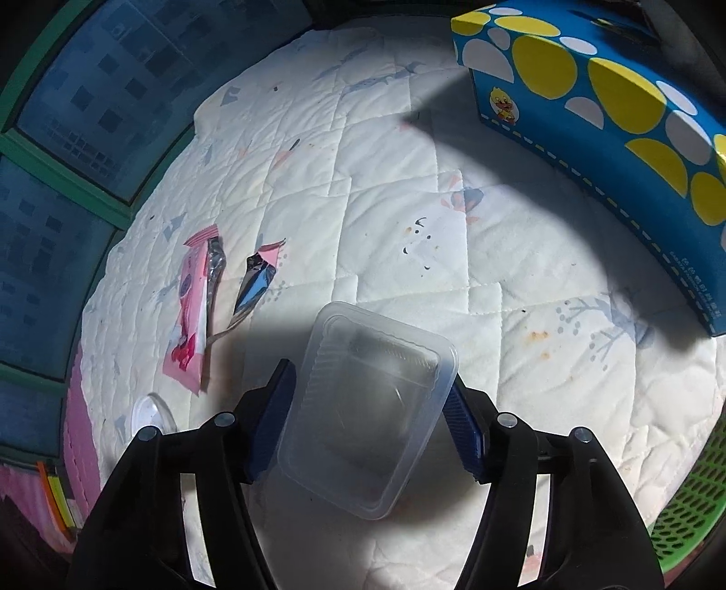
What is the distance between the surface at (x=599, y=255) and the surface at (x=307, y=290), measured point to point? -> 6.8 in
Seen from the camera, which is farther off, the surface at (x=599, y=255) or the surface at (x=307, y=290)? -> The surface at (x=307, y=290)
Which one is closer up, the surface at (x=158, y=379) or the surface at (x=487, y=429)? -> The surface at (x=487, y=429)
the surface at (x=479, y=191) vs the surface at (x=557, y=329), which is further away -> The surface at (x=479, y=191)
